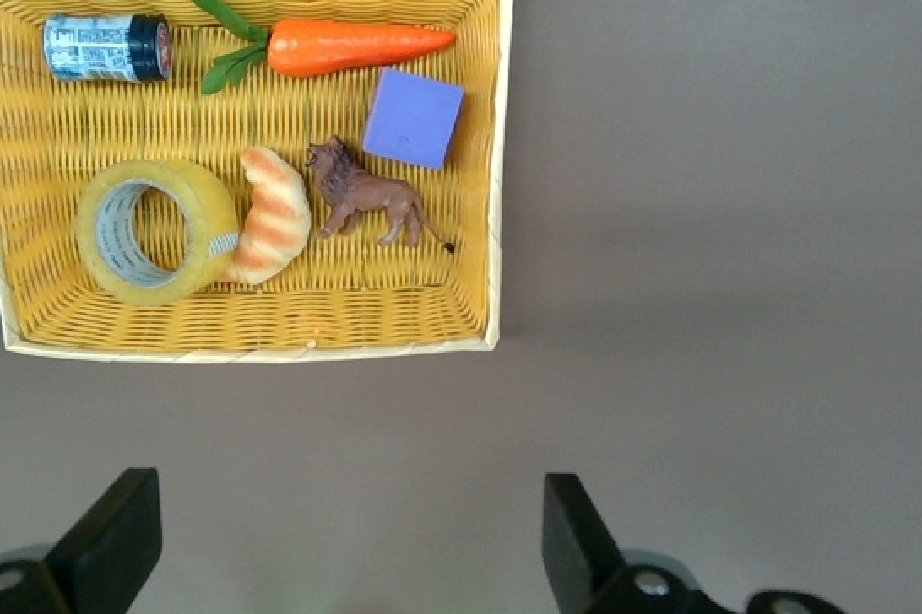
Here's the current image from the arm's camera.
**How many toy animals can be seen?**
Just one.

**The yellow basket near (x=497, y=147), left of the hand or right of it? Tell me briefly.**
Right, I think.

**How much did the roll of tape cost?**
The photo can't show its price.

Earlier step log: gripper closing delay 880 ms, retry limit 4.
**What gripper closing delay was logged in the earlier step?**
880 ms

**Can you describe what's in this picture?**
A yellow woven basket on a grey surface holds a roll of tape, a toy carrot, a bread-like item, a lion figure, a purple-blue block and a small labelled container, with two black gripper fingers below.

